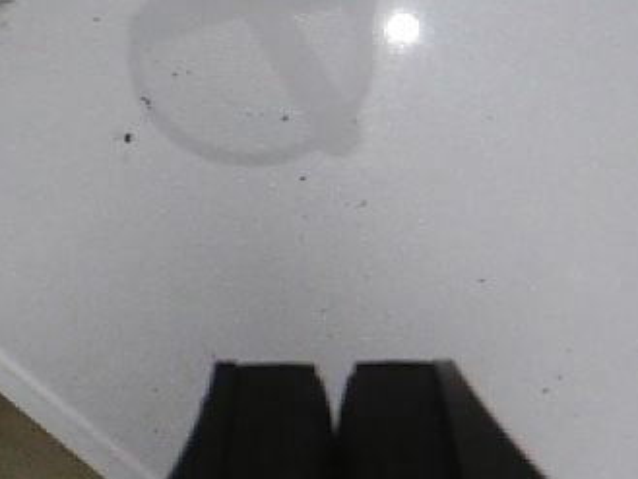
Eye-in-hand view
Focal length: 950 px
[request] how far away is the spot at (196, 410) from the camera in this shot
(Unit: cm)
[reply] 31.3 cm
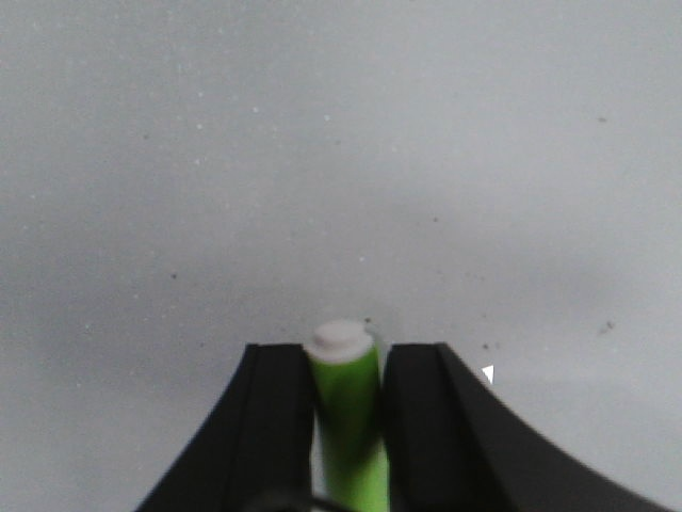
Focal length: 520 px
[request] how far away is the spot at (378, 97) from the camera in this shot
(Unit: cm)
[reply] 11.6 cm
